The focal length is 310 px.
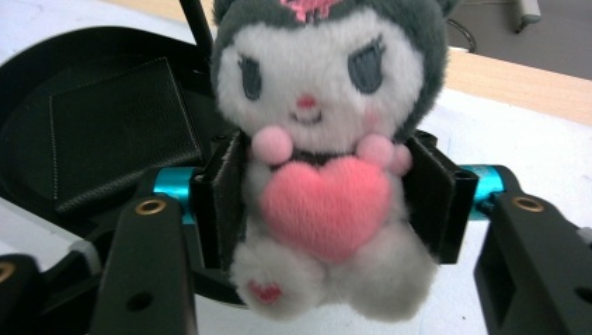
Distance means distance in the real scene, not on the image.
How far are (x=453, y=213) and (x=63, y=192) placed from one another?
0.716 ft

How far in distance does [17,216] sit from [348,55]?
237 millimetres

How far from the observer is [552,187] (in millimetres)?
205

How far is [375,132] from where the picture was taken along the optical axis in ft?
0.295

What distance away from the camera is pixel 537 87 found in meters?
0.272

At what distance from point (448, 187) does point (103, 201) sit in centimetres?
19.9

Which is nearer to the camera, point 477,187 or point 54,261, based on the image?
point 477,187

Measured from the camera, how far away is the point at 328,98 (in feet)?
0.285

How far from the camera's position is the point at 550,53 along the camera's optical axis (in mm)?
1154

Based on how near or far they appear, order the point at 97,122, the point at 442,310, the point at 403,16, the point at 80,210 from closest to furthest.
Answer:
the point at 403,16
the point at 442,310
the point at 80,210
the point at 97,122

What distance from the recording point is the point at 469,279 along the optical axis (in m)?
0.177

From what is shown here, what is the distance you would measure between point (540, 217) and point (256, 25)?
0.087m

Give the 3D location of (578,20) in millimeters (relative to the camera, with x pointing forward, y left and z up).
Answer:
(1249, -1158, 604)

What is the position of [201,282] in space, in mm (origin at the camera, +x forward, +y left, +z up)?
(171, 53, -65)

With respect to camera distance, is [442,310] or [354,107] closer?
[354,107]

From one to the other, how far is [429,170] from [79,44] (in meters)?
0.293

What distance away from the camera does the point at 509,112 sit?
0.237 m

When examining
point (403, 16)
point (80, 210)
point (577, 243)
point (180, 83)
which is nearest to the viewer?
point (577, 243)

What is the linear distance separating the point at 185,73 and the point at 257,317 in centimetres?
19.8

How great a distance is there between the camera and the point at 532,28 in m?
1.227

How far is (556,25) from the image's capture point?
48.54 inches

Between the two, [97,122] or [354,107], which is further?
[97,122]

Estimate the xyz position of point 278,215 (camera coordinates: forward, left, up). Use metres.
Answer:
(0.085, 0.005, -0.013)
